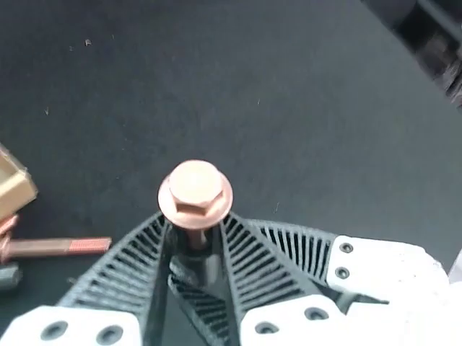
Comparing the copper shank at <54, 247> and the copper bolt at <195, 193>, the smaller distance from the camera belongs to the copper bolt.
The breadth of the copper bolt at <195, 193> is about 2 cm.
The direct distance between the copper bolt at <195, 193> and the copper shank at <54, 247> works out to 20 cm.
